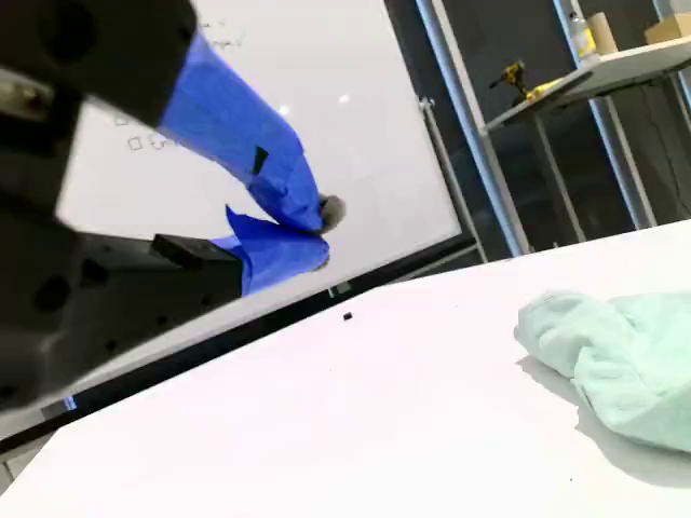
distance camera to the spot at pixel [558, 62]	214.6 centimeters
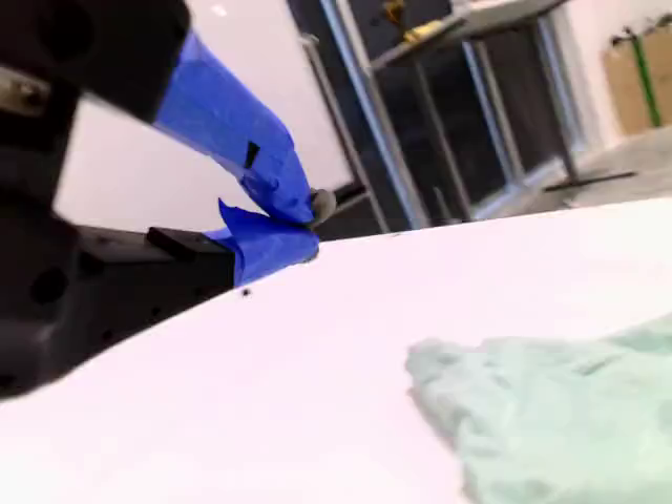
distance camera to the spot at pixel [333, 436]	28.3 centimeters
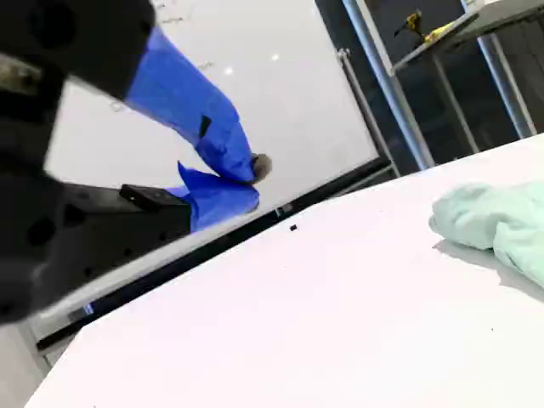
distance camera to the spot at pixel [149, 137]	89.0 centimeters
